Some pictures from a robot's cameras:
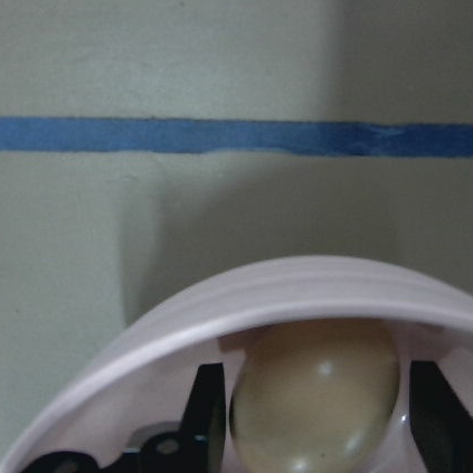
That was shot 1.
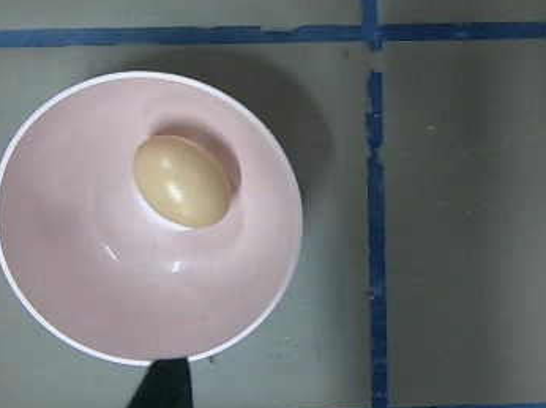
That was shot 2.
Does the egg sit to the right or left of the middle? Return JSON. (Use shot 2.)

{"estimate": "left"}

